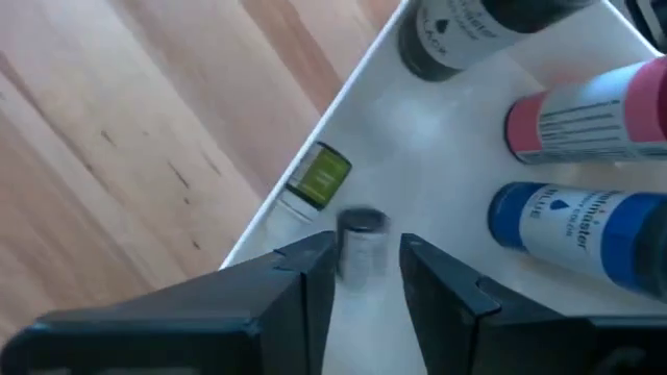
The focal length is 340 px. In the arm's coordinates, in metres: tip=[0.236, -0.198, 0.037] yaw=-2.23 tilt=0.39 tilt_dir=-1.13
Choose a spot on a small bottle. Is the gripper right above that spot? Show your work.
Small bottle: at (363, 242)
Going straight down, the gripper lands at: (351, 232)
Gap right in the picture: about 0.004 m
Gap up in the picture: about -0.004 m
Picture right, in the arm's axes = (cos(yaw), sin(yaw)) = (cos(-2.23), sin(-2.23)) = (-0.612, -0.790)
Picture up, in the arm's axes = (-sin(yaw), cos(yaw)) = (0.790, -0.612)
Move = gap right * picture right + gap up * picture up = 0.004 * (-0.612, -0.790) + (-0.004) * (0.790, -0.612) = (-0.006, -0.001) m
New position = tip + move = (0.236, -0.198) + (-0.006, -0.001) = (0.230, -0.199) m
Length of the move = sqrt((-0.006)^2 + (-0.001)^2) = 0.006 m
Lined up (within 0.02 m)? 0.006 < 0.02, so yes
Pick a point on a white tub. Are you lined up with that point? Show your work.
White tub: at (438, 124)
Going straight down, the gripper lands at: (351, 232)
Gap right in the picture: about 0.045 m
Gap up in the picture: about 0.049 m
Picture right, in the arm's axes = (cos(yaw), sin(yaw)) = (cos(-2.23), sin(-2.23)) = (-0.612, -0.790)
Picture up, in the arm's axes = (-sin(yaw), cos(yaw)) = (0.790, -0.612)
Move = gap right * picture right + gap up * picture up = 0.045 * (-0.612, -0.790) + 0.049 * (0.790, -0.612) = (0.011, -0.066) m
New position = tip + move = (0.236, -0.198) + (0.011, -0.066) = (0.247, -0.264) m
Length of the move = sqrt(0.011^2 + (-0.066)^2) = 0.067 m
Lined up (within 0.02 m)? 0.067 >= 0.02, so no
